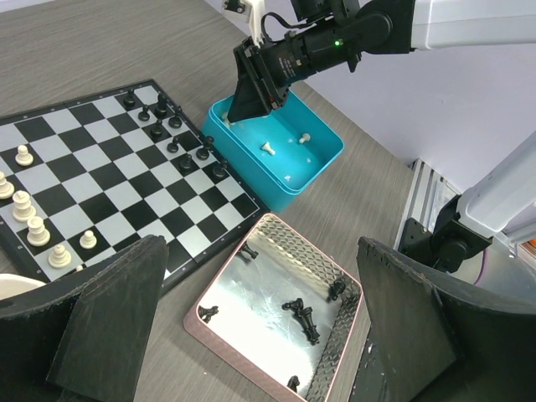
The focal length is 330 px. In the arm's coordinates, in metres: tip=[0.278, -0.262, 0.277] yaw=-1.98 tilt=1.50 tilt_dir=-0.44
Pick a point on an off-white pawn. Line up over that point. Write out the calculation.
Off-white pawn: pixel (38, 236)
Spot straight below the gripper: (163, 351)
Offset right in the picture ≈ -0.142 m
Offset up in the picture ≈ 0.089 m
Picture right, in the arm's axes = (cos(yaw), sin(yaw)) = (cos(-1.98), sin(-1.98)) = (-0.398, -0.917)
Picture up, in the arm's axes = (-sin(yaw), cos(yaw)) = (0.917, -0.398)
Move = offset right · picture right + offset up · picture up = -0.142 · (-0.398, -0.917) + 0.089 · (0.917, -0.398) = (0.138, 0.095) m
Goal = tip + move = (0.278, -0.262) + (0.138, 0.095) = (0.416, -0.167) m
Length of the move = √(0.138² + 0.095²) = 0.168 m
Lined up to begin with (within 0.02 m)? 0.168 ≥ 0.02, so no
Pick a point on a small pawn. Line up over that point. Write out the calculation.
Small pawn: pixel (25, 158)
Spot straight below the gripper: (163, 351)
Offset right in the picture ≈ -0.185 m
Offset up in the picture ≈ 0.178 m
Picture right, in the arm's axes = (cos(yaw), sin(yaw)) = (cos(-1.98), sin(-1.98)) = (-0.398, -0.917)
Picture up, in the arm's axes = (-sin(yaw), cos(yaw)) = (0.917, -0.398)
Move = offset right · picture right + offset up · picture up = -0.185 · (-0.398, -0.917) + 0.178 · (0.917, -0.398) = (0.237, 0.099) m
Goal = tip + move = (0.278, -0.262) + (0.237, 0.099) = (0.515, -0.163) m
Length of the move = √(0.237² + 0.099²) = 0.257 m
Lined up to begin with (within 0.02 m)? 0.257 ≥ 0.02, so no
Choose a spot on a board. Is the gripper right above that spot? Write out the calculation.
Board: pixel (101, 176)
Spot straight below the gripper: (163, 351)
Offset right in the picture ≈ -0.108 m
Offset up in the picture ≈ 0.184 m
Picture right, in the arm's axes = (cos(yaw), sin(yaw)) = (cos(-1.98), sin(-1.98)) = (-0.398, -0.917)
Picture up, in the arm's axes = (-sin(yaw), cos(yaw)) = (0.917, -0.398)
Move = offset right · picture right + offset up · picture up = -0.108 · (-0.398, -0.917) + 0.184 · (0.917, -0.398) = (0.212, 0.026) m
Goal = tip + move = (0.278, -0.262) + (0.212, 0.026) = (0.490, -0.236) m
Length of the move = √(0.212² + 0.026²) = 0.214 m
Lined up (within 0.02 m)? 0.214 ≥ 0.02, so no
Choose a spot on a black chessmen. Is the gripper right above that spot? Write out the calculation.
Black chessmen: pixel (144, 116)
Spot straight below the gripper: (163, 351)
Offset right in the picture ≈ -0.082 m
Offset up in the picture ≈ 0.295 m
Picture right, in the arm's axes = (cos(yaw), sin(yaw)) = (cos(-1.98), sin(-1.98)) = (-0.398, -0.917)
Picture up, in the arm's axes = (-sin(yaw), cos(yaw)) = (0.917, -0.398)
Move = offset right · picture right + offset up · picture up = -0.082 · (-0.398, -0.917) + 0.295 · (0.917, -0.398) = (0.303, -0.042) m
Goal = tip + move = (0.278, -0.262) + (0.303, -0.042) = (0.581, -0.304) m
Length of the move = √(0.303² + (-0.042)²) = 0.306 m
Lined up (within 0.02 m)? 0.306 ≥ 0.02, so no
